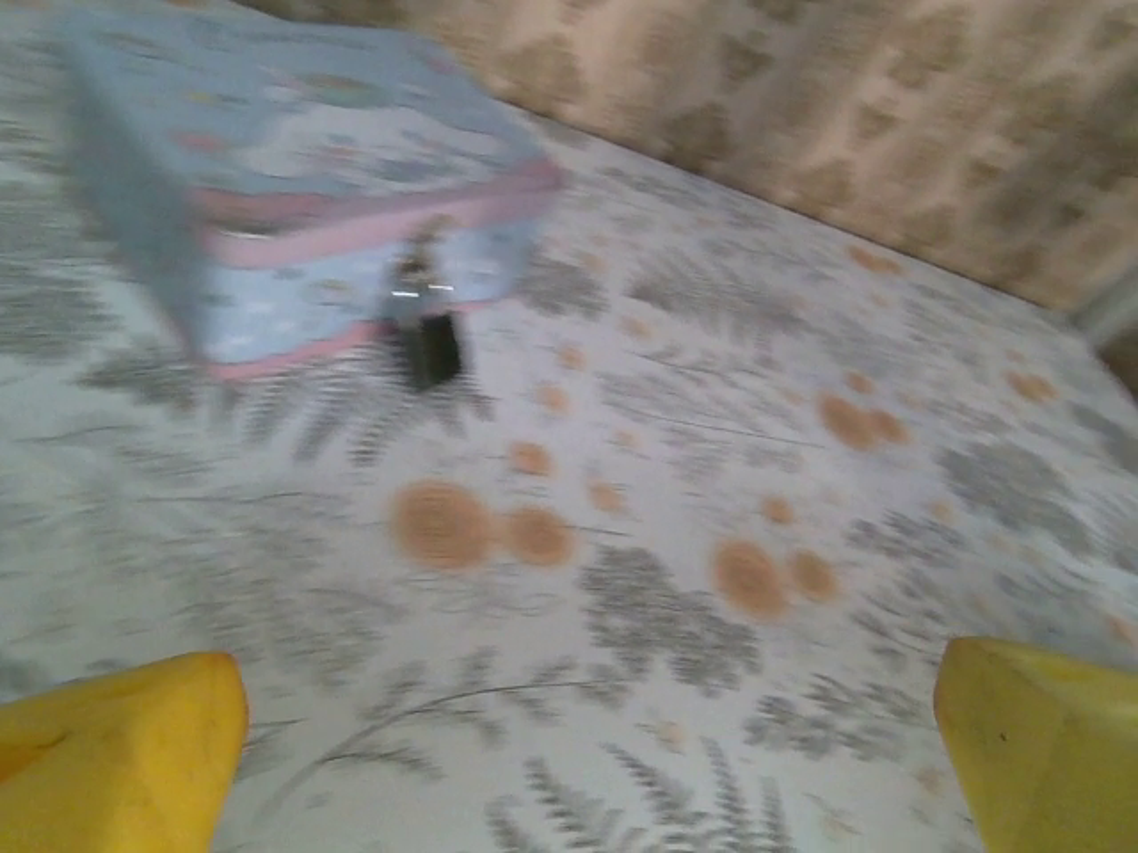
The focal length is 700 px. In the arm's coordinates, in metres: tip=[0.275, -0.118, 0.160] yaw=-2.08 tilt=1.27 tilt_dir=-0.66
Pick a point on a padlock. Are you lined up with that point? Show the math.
Padlock: at (429, 343)
Spot straight below the gripper: below the picture
Error right in the picture ≈ -0.017 m
Error up in the picture ≈ 0.197 m
Picture right, in the arm's axes = (cos(yaw), sin(yaw)) = (cos(-2.08), sin(-2.08)) = (-0.487, -0.873)
Picture up, in the arm's axes = (-sin(yaw), cos(yaw)) = (0.873, -0.487)
Move = error right × picture right + error up × picture up = -0.017 × (-0.487, -0.873) + 0.197 × (0.873, -0.487) = (0.180, -0.081) m
Target = tip + move = (0.275, -0.118) + (0.180, -0.081) = (0.455, -0.199) m
Distance to move = √(0.180² + (-0.081)²) = 0.197 m
Lined up (within 0.02 m)? 0.197 ≥ 0.02, so no
